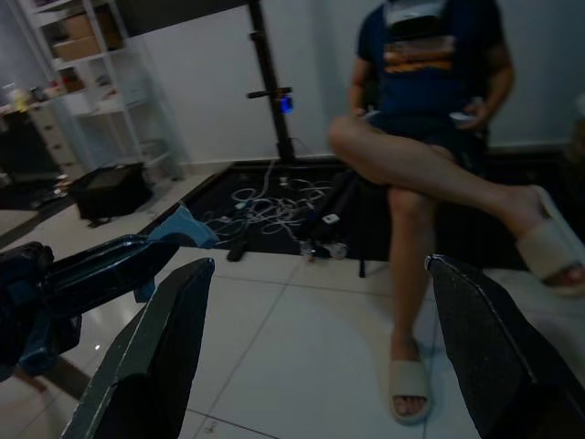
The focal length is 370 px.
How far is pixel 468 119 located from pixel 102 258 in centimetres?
106.2

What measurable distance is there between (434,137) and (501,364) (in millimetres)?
1049

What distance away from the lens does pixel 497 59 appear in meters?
1.132

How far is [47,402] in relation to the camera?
1.192 meters

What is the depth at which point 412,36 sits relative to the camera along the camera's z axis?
1.088 metres

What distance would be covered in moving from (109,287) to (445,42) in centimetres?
113.4

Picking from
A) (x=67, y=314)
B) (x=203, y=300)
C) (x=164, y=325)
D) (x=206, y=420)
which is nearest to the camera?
(x=164, y=325)

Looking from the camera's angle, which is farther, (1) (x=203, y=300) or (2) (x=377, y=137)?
(2) (x=377, y=137)

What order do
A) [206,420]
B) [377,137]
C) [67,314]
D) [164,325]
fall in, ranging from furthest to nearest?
[206,420]
[377,137]
[67,314]
[164,325]

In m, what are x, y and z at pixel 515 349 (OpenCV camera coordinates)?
(0.042, 0.025, 0.070)

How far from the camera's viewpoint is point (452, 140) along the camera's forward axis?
40.15 inches

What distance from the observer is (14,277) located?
21.4 centimetres

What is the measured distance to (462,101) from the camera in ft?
3.624

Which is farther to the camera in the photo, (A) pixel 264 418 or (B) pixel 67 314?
(A) pixel 264 418

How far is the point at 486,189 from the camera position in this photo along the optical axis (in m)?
0.814

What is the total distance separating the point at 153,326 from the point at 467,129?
1142 millimetres

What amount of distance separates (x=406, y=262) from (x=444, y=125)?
1.412 ft

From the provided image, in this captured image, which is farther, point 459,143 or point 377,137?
point 459,143

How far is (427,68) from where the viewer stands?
1.093m

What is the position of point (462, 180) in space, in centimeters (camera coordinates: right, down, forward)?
(38.4, -7.9, 83.1)

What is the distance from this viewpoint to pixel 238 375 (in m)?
1.114

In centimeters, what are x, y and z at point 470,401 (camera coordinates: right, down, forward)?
(4.2, 4.3, 8.7)
